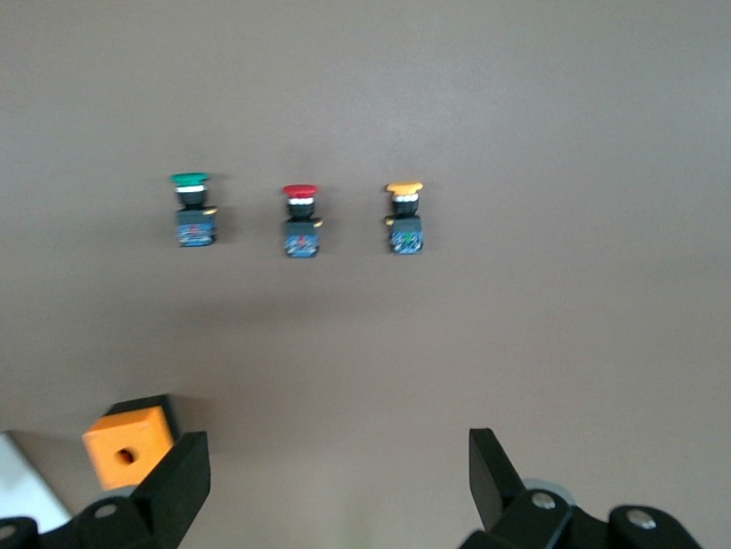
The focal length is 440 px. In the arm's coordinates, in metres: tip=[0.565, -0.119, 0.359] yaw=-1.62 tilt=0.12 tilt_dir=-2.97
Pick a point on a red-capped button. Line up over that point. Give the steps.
Red-capped button: at (295, 191)
Where the gripper would land: (347, 254)
Error right in the image ≈ -0.054 m
Error up in the image ≈ 0.074 m
Image right, in the arm's axes = (cos(yaw), sin(yaw)) = (cos(-1.62), sin(-1.62)) = (-0.049, -0.999)
Image up, in the arm's axes = (-sin(yaw), cos(yaw)) = (0.999, -0.049)
Move = error right × image right + error up × image up = -0.054 × (-0.049, -0.999) + 0.074 × (0.999, -0.049) = (0.077, 0.050) m
Goal = tip + move = (0.565, -0.119) + (0.077, 0.050) = (0.642, -0.069) m
Length of the move = √(0.077² + 0.050²) = 0.092 m
Lined up already (within 0.02 m)? 0.092 ≥ 0.02, so no
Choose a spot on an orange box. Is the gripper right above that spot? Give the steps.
Orange box: at (126, 443)
Where the gripper would land: (347, 254)
Error right in the image ≈ -0.255 m
Error up in the image ≈ -0.203 m
Image right, in the arm's axes = (cos(yaw), sin(yaw)) = (cos(-1.62), sin(-1.62)) = (-0.049, -0.999)
Image up, in the arm's axes = (-sin(yaw), cos(yaw)) = (0.999, -0.049)
Move = error right × image right + error up × image up = -0.255 × (-0.049, -0.999) + (-0.203) × (0.999, -0.049) = (-0.190, 0.265) m
Goal = tip + move = (0.565, -0.119) + (-0.190, 0.265) = (0.375, 0.146) m
Length of the move = √((-0.190)² + 0.265²) = 0.326 m
Lined up (within 0.02 m)? 0.326 ≥ 0.02, so no
